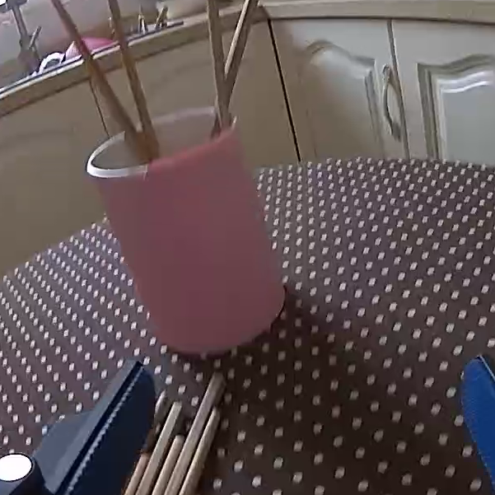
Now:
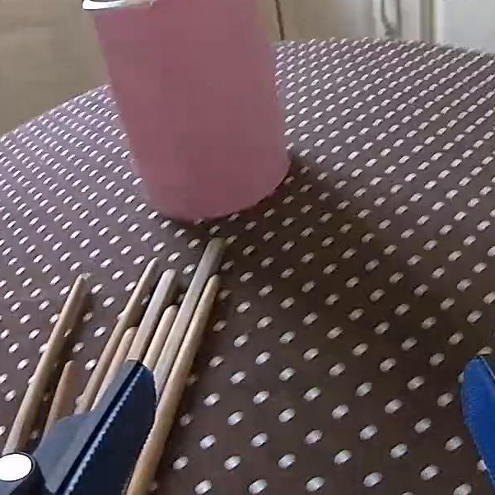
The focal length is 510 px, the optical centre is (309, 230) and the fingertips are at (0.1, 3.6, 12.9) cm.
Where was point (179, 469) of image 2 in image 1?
out of view
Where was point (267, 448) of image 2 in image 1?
out of view
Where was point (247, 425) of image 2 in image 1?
out of view
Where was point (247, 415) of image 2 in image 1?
out of view
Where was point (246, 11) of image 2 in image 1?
[234, 173]
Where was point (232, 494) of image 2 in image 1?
out of view
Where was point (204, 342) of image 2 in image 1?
[208, 467]
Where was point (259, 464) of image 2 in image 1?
out of view
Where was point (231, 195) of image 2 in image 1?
[231, 333]
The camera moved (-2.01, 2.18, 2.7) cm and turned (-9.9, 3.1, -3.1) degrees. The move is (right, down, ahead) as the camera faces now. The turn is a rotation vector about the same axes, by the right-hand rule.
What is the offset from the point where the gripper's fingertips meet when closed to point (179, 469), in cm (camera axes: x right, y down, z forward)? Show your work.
In image 1: out of view, so can't triangulate
Estimated depth: about 14.7 cm
Right of the camera: about -4.2 cm
Down from the camera: about 7.7 cm
From the fingertips = (right, down, depth) - fingertips = (-4.2, 7.7, 14.7) - (0.1, 3.6, 12.9) = (-4.3, 4.1, 1.8) cm
Is that point where the fingertips would close? no
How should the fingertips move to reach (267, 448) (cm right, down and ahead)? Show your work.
In image 1: out of view, so can't triangulate
Estimated depth: about 15.1 cm
Right of the camera: about -1.3 cm
Down from the camera: about 6.9 cm
From the fingertips = (right, down, depth) - fingertips = (-1.3, 6.9, 15.1) - (0.1, 3.6, 12.9) = (-1.4, 3.3, 2.2) cm
Is that point where the fingertips would close? no
